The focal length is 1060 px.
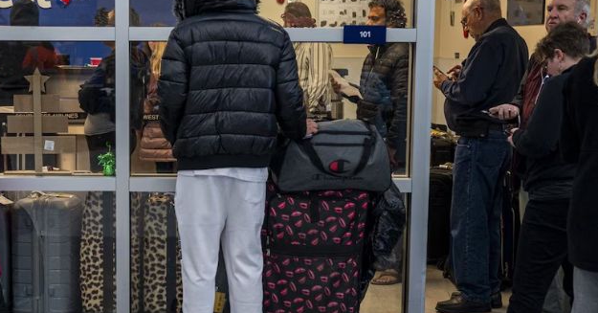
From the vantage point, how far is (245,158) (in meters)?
4.23

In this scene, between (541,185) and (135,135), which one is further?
(135,135)

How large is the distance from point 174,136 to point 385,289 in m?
1.47

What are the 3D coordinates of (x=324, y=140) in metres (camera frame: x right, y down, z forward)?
(0.11, -0.07, 4.54)

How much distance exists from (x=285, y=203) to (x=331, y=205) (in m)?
0.20

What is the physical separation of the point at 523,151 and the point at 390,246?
2.76 ft

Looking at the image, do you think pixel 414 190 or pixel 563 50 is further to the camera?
pixel 414 190

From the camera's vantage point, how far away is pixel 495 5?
18.5ft

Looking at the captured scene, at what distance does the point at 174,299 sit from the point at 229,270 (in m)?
0.81

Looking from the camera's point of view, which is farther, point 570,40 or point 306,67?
point 306,67

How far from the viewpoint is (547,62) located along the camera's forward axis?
438 centimetres

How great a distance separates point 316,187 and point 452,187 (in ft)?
6.55

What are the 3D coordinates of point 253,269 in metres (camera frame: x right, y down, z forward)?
(-0.19, 0.47, 4.36)

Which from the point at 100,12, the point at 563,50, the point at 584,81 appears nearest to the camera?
the point at 584,81

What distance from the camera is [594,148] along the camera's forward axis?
340 cm

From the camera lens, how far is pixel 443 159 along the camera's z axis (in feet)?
23.8

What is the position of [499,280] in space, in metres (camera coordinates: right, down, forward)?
(1.09, 0.68, 5.87)

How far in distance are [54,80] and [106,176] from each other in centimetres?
51

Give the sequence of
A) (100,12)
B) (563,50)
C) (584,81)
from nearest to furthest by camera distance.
1. (584,81)
2. (563,50)
3. (100,12)

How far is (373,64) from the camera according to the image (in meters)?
5.00

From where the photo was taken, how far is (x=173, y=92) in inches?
165

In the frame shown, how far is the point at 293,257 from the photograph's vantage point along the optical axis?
4540 millimetres

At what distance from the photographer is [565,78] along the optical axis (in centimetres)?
393
